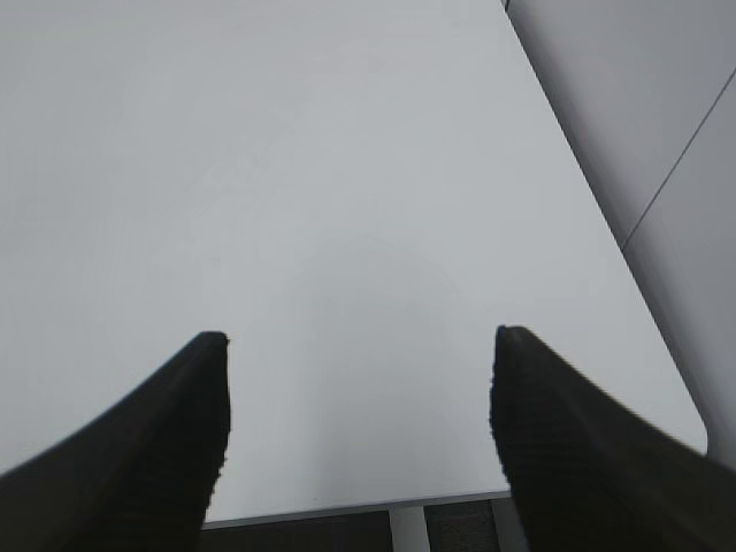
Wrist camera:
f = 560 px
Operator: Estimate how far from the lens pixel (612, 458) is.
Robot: 7.4 centimetres.
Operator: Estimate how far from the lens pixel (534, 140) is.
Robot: 53.6 centimetres.
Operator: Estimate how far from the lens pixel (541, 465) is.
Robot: 9.5 centimetres.
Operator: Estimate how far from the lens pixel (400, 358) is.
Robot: 39.0 centimetres.
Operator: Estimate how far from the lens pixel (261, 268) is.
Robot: 43.0 centimetres.
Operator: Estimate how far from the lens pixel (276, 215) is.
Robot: 46.4 centimetres.
